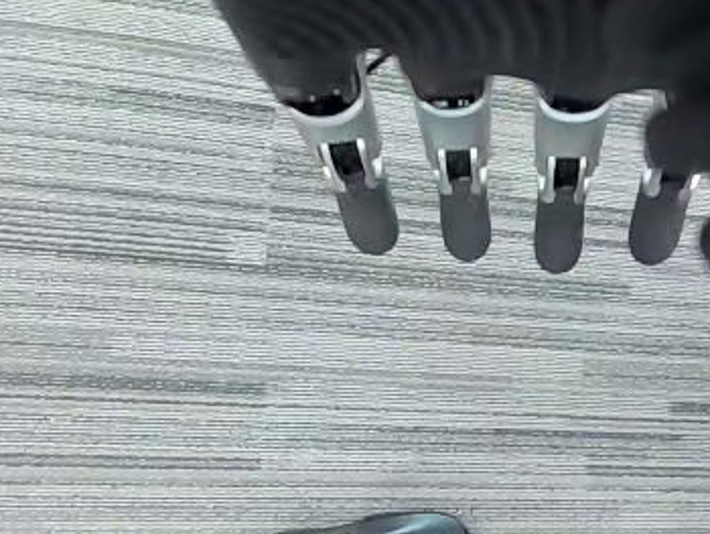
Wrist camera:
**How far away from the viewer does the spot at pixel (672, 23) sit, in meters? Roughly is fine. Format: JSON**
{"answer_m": 0.06}

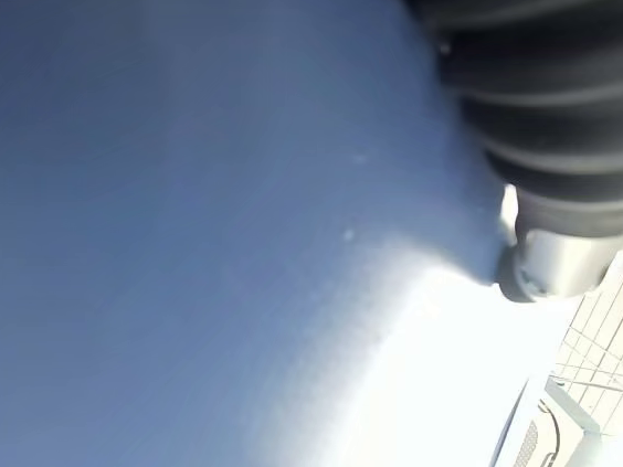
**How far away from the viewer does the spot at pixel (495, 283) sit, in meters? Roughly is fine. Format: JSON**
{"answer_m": 0.12}

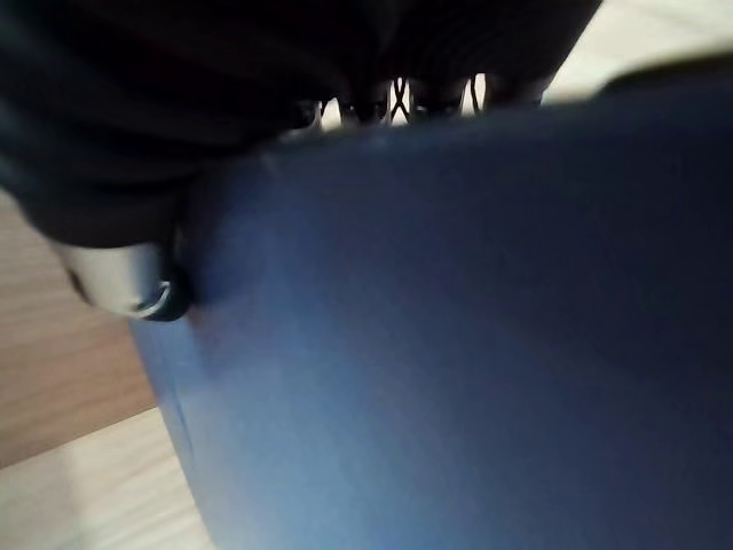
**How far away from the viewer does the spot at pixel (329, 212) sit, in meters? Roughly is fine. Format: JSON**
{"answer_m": 0.06}

